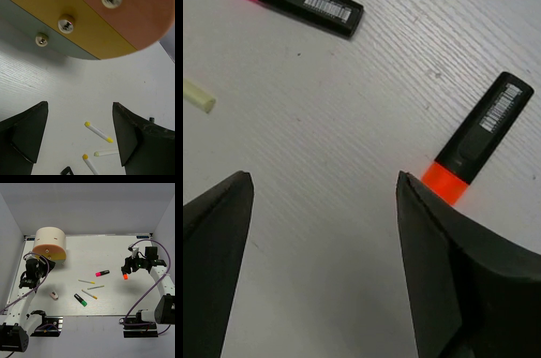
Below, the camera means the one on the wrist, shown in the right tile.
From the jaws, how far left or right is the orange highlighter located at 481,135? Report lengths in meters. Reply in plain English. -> From here, 0.094 m right.
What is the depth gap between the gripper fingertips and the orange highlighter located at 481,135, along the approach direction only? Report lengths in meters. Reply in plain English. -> Around 0.087 m forward.
